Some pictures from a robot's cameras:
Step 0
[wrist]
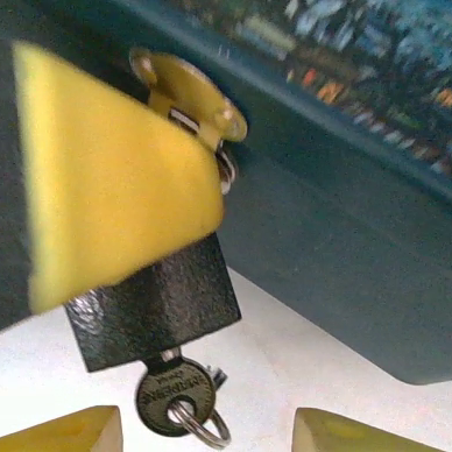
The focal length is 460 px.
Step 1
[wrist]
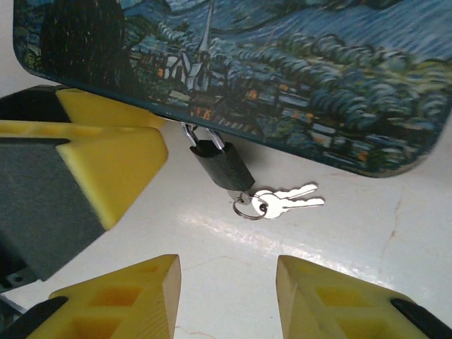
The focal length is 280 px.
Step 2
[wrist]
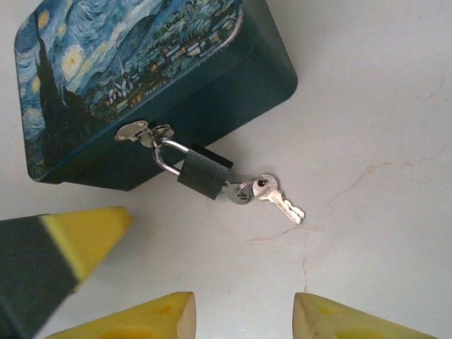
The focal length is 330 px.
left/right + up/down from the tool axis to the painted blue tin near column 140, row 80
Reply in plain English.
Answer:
Approximately 54 mm left and 46 mm up.
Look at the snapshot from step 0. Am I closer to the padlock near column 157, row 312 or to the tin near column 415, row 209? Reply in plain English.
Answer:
The padlock is closer.
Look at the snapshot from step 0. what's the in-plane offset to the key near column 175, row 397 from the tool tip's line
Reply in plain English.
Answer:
7 mm left and 9 mm up in the end effector's frame.
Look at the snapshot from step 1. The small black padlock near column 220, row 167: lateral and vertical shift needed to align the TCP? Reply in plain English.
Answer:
4 mm left and 7 mm up should do it.
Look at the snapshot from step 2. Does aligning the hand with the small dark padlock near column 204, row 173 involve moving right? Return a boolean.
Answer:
false
